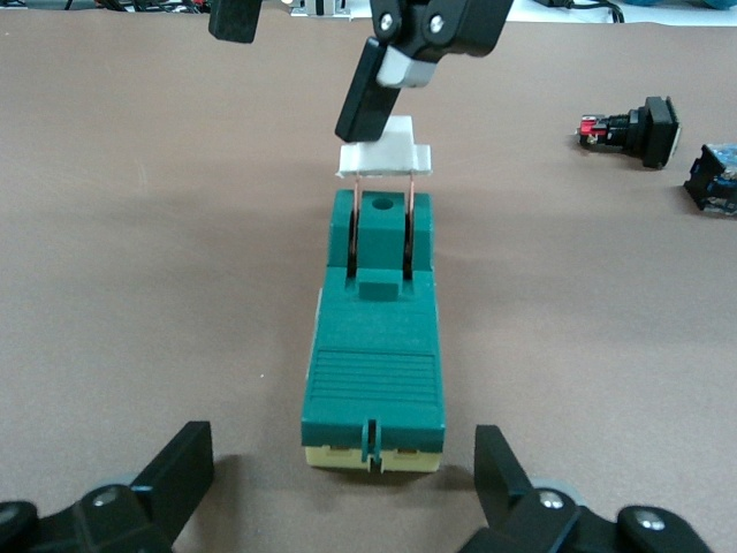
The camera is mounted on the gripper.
Query: Estimate the distance from the camera to the dark-green load switch.
Result: Maybe 14.6 centimetres.
Query: Please compute the straight-line distance between the black button at pixel <631, 125> and the surface at <521, 175>.
Result: That's roughly 9.9 centimetres.
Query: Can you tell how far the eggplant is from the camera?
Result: This image doesn't seem to have an eggplant in it.
